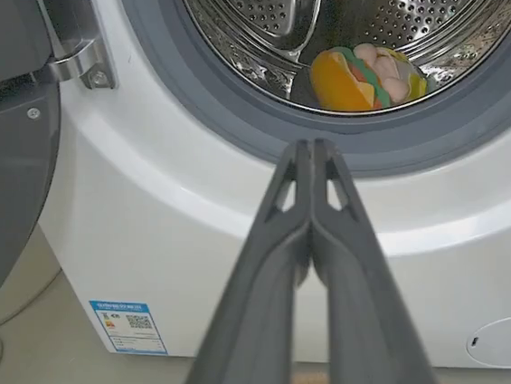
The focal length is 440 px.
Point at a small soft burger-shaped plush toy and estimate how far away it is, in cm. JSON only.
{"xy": [365, 78], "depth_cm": 57.8}
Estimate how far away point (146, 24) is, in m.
0.33
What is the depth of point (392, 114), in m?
0.45
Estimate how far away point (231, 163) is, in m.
0.40
